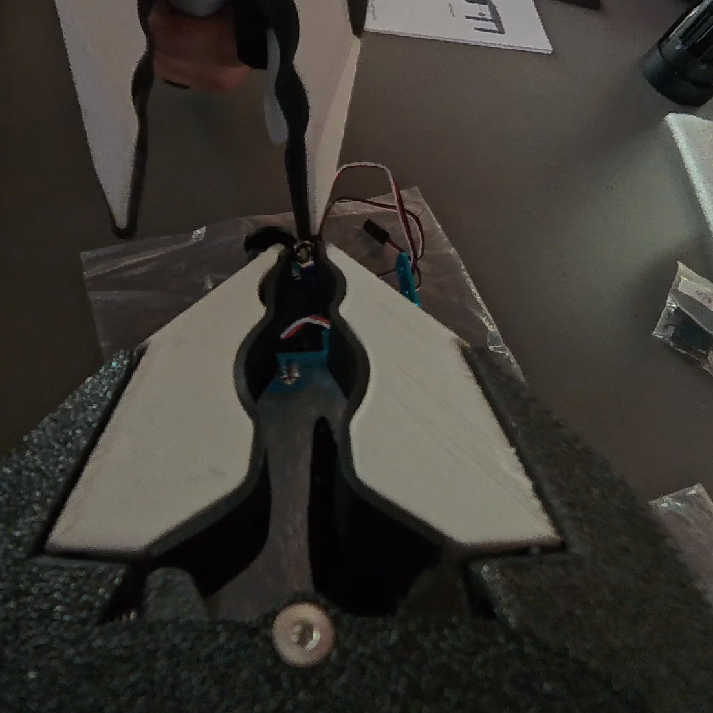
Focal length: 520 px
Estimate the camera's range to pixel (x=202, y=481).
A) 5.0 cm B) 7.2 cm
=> B
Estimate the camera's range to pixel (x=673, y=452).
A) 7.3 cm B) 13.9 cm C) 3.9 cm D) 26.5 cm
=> D
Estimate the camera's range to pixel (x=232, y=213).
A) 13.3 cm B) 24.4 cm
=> B
